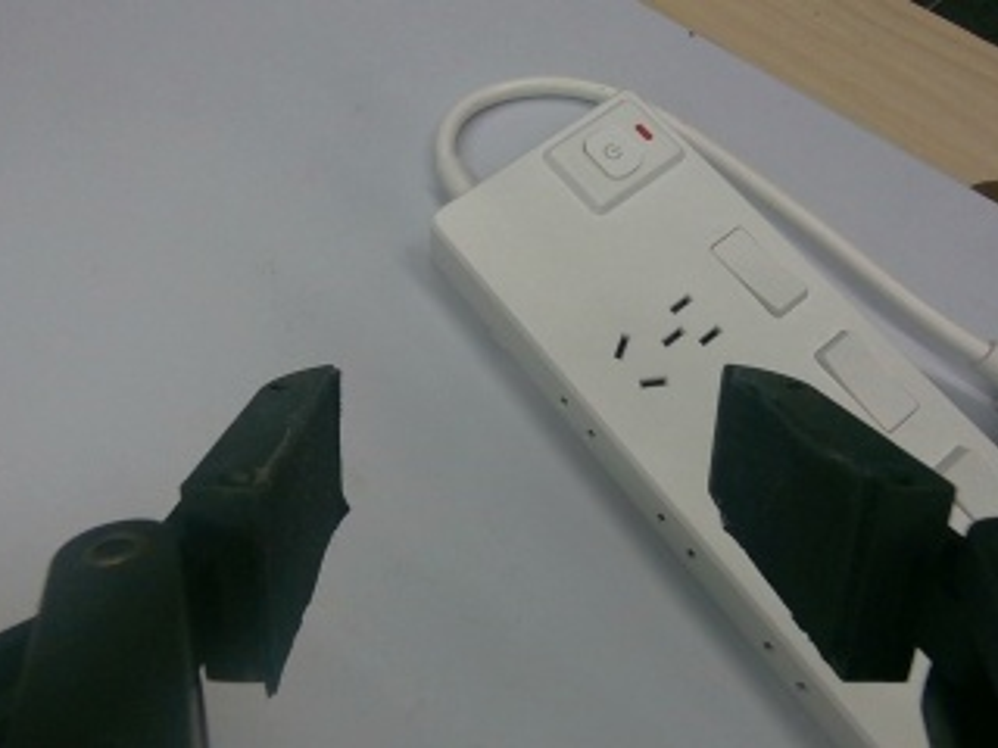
6.6 cm of clearance, enough for the square power button near column 612, row 157? Write 1 for yes and 0 for no. 1
What's the z-distance of the square power button near column 612, row 157 from the camera? approx. 21.6 cm
Tell me the distance between the camera and the power strip near column 625, row 272. approx. 20.6 cm
